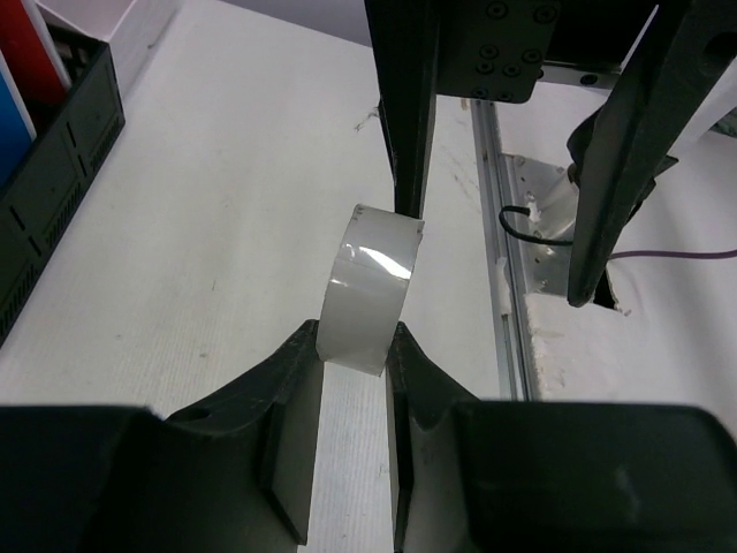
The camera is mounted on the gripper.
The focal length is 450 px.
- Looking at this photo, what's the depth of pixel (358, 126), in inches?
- around 21.0 inches
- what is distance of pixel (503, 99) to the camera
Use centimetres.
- around 17.5 centimetres
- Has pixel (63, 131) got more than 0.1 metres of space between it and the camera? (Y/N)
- Y
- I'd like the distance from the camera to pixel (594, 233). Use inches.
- around 5.5 inches
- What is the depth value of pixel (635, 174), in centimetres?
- around 12.8 centimetres
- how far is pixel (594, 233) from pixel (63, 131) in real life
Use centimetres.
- around 36.3 centimetres
